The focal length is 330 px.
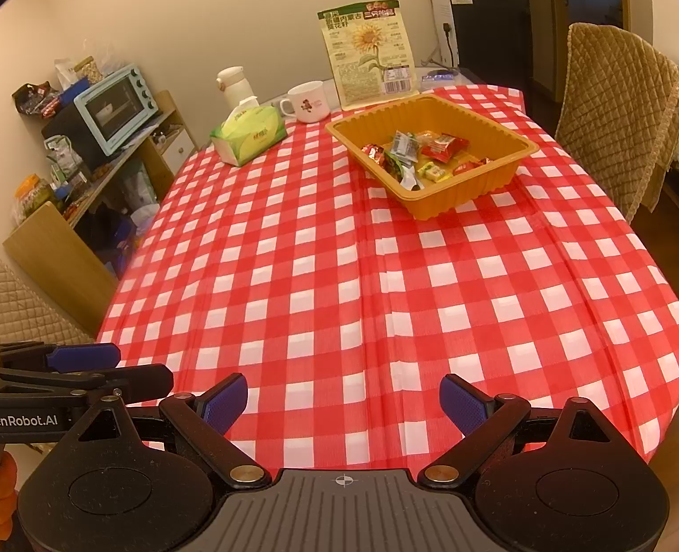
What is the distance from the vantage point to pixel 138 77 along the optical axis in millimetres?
1106

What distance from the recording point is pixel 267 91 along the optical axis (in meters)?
1.313

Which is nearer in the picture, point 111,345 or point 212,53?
point 111,345

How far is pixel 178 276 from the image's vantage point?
470 mm

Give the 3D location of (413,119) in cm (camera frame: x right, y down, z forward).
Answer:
(13.2, -28.6, 54.9)

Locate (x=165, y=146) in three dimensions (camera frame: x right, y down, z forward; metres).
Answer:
(-0.766, -0.585, 1.252)

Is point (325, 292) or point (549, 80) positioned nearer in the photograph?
point (325, 292)

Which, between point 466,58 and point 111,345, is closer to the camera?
point 111,345

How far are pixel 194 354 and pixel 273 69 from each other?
1.331m

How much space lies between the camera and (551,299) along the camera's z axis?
290 mm

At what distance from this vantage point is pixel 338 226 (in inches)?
17.31

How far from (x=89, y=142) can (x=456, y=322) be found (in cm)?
135.1

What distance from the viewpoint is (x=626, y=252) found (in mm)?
294

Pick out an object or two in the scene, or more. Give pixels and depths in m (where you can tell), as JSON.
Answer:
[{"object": "white mug", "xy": [307, 102], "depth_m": 0.669}, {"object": "green tissue box", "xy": [249, 138], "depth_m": 0.630}, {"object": "orange plastic tray", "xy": [518, 144], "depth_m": 0.383}, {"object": "sunflower-seed bag", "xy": [371, 51], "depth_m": 0.647}, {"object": "quilted chair", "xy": [616, 111]}, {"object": "oven", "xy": [112, 109], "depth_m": 1.019}]

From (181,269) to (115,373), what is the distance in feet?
1.221

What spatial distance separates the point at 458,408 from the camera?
0.108 meters

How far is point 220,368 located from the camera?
0.339 metres

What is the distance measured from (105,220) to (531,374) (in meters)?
1.471
